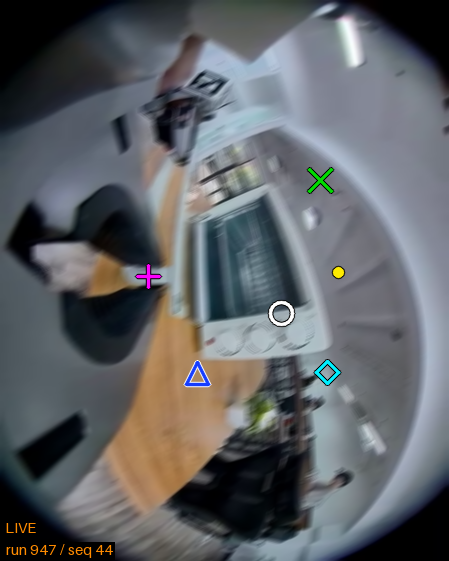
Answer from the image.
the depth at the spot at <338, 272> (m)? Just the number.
4.03
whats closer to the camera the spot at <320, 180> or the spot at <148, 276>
spot at <148, 276>
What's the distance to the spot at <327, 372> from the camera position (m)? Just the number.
3.77
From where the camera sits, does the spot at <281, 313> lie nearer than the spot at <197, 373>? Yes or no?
Yes.
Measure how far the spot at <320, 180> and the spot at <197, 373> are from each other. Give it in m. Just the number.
5.11
